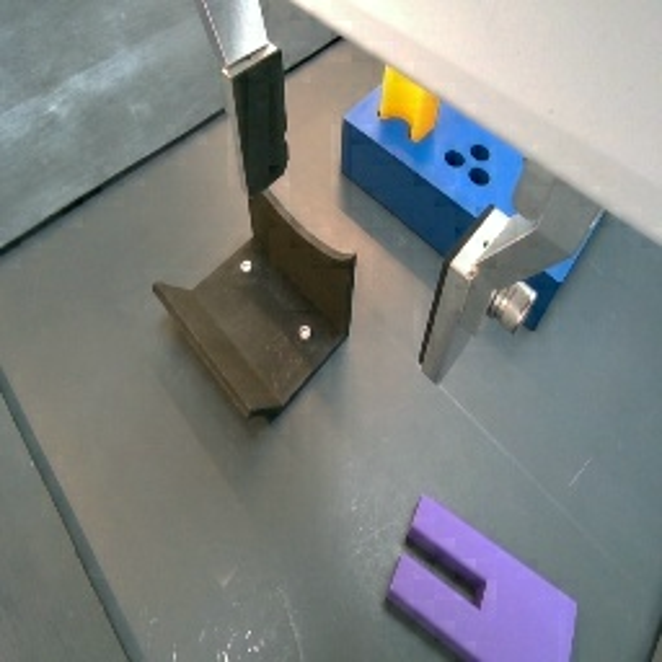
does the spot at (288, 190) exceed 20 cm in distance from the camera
yes

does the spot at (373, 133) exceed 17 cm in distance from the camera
yes

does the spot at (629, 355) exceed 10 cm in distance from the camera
yes

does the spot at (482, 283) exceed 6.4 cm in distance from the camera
yes

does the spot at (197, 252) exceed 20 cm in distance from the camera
yes

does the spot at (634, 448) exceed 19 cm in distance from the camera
yes

